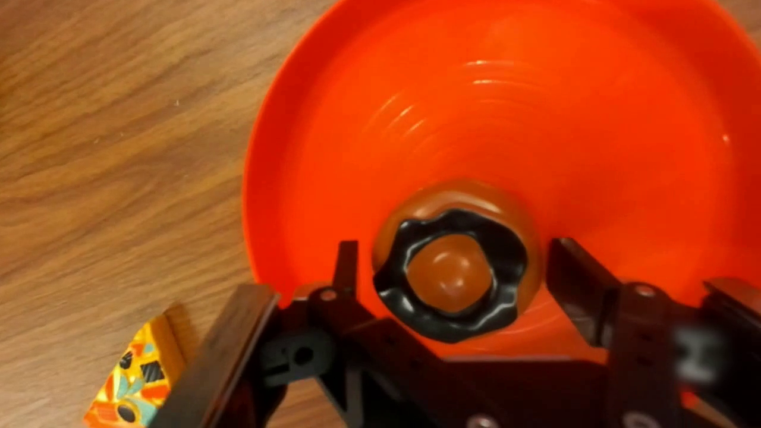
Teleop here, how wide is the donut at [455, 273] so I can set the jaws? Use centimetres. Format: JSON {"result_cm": 6.0}
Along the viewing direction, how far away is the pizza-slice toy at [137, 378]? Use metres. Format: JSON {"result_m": 0.210}
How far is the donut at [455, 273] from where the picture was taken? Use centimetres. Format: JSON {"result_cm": 15.1}
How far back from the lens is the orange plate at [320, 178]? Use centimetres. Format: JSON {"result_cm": 18.6}
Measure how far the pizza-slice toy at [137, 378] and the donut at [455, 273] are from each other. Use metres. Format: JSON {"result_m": 0.165}
